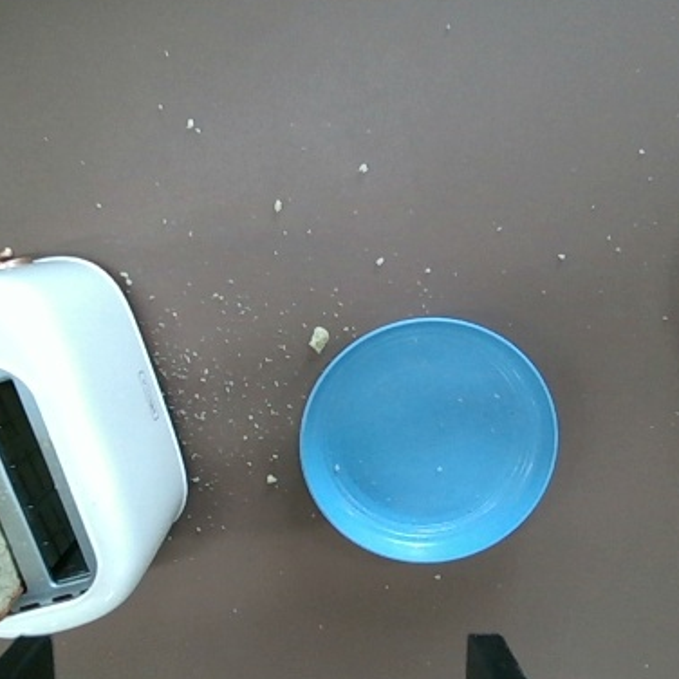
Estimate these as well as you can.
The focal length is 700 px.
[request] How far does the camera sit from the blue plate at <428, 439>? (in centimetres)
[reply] In camera coordinates, the blue plate at <428, 439> has a depth of 56 cm.
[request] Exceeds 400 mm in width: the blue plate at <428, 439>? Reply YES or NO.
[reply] NO.
